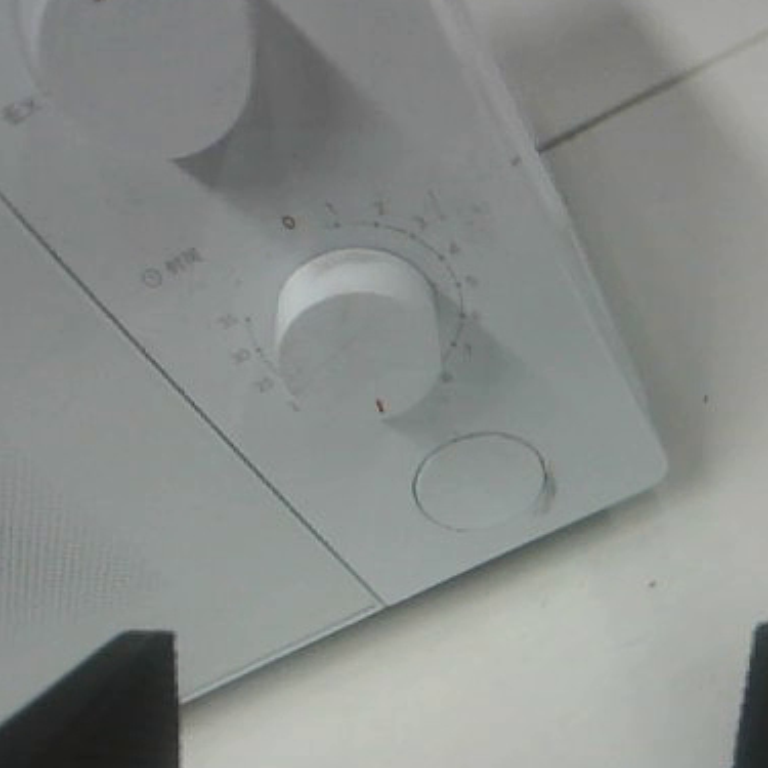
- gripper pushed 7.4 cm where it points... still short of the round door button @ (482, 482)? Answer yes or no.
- Yes.
